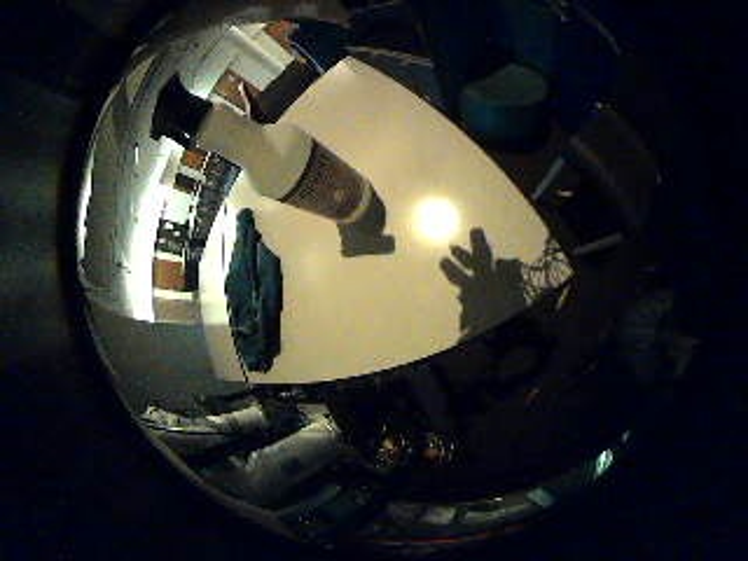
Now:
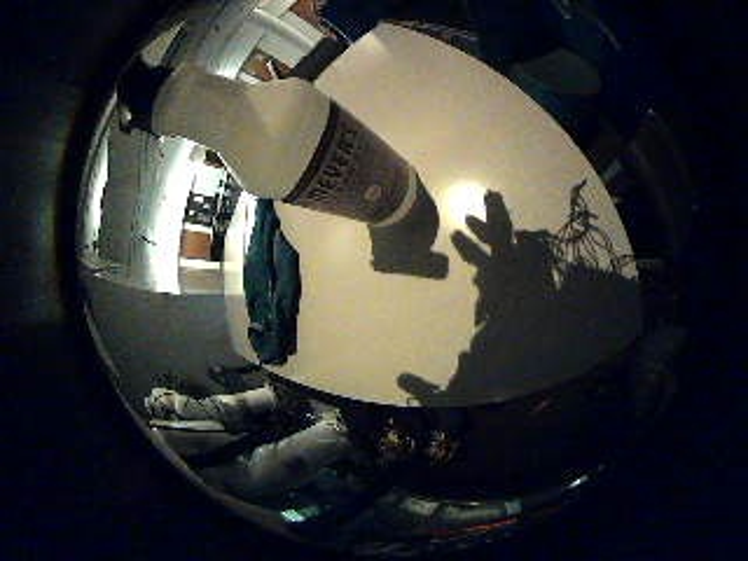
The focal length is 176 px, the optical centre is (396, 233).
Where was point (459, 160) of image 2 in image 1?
[399, 171]
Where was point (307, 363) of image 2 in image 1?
[292, 359]
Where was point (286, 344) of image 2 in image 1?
[271, 345]
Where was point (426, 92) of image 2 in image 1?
[378, 122]
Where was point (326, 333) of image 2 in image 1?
[307, 322]
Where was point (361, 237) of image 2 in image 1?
[332, 235]
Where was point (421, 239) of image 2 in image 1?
[376, 229]
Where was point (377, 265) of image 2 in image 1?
[346, 254]
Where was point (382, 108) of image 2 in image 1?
[345, 136]
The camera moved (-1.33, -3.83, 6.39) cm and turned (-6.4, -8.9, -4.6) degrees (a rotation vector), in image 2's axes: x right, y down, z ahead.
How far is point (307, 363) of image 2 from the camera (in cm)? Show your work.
Match in image 1: (292, 359)
Lens distortion: too large to triangulate
Depth: about 24.8 cm
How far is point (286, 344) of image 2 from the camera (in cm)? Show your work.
Match in image 1: (271, 345)
Lens distortion: too large to triangulate
Depth: about 25.9 cm
